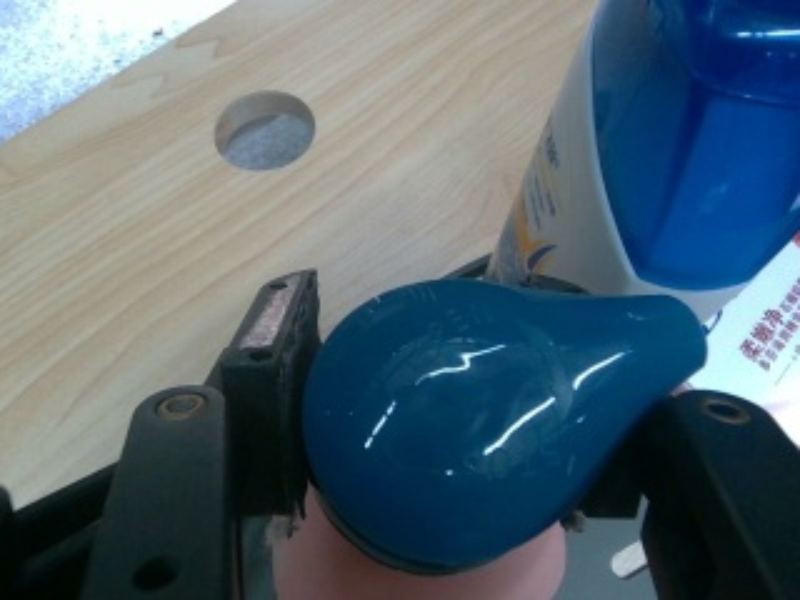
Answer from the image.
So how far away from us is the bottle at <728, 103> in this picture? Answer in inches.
2.6
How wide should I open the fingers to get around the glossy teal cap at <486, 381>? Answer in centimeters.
4.5
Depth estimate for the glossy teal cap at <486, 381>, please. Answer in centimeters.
7.4
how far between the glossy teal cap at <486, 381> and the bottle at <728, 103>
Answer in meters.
0.045
